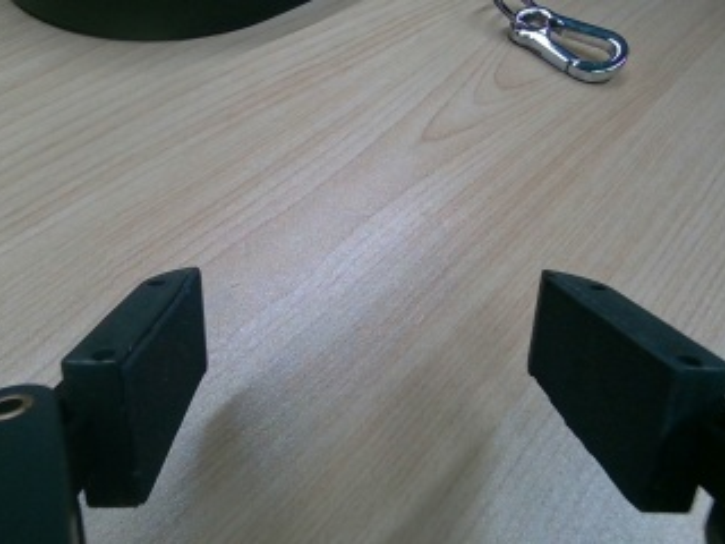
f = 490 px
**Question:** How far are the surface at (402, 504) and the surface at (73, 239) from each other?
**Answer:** Roughly 11.1 cm

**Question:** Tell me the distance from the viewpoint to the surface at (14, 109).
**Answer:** Roughly 15.9 cm

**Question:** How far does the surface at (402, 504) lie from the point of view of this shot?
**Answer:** Roughly 10.5 cm

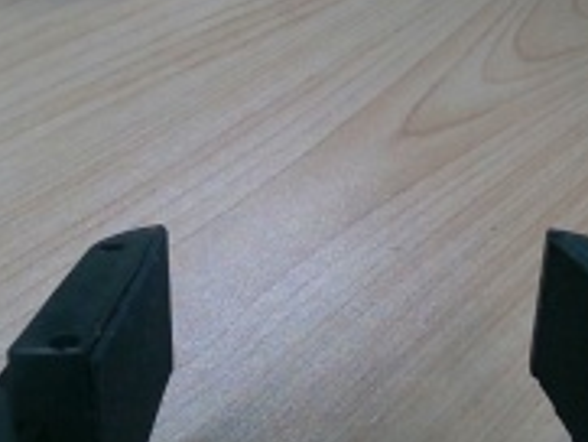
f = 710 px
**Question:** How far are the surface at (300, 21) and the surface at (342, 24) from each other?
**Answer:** Roughly 1.1 cm

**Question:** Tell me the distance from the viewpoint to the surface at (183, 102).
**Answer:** Roughly 16.6 cm

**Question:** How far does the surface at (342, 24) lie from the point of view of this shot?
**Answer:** Roughly 18.9 cm

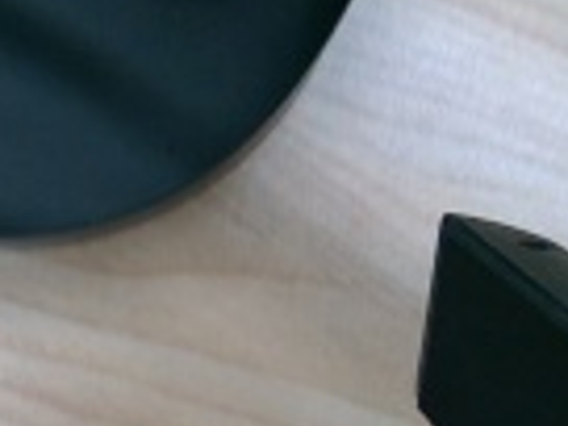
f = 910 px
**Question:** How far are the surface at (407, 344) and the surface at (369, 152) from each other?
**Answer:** Roughly 4.2 cm

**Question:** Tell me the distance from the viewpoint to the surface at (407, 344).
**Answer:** Roughly 20.3 cm

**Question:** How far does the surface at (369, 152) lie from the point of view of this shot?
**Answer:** Roughly 20.7 cm

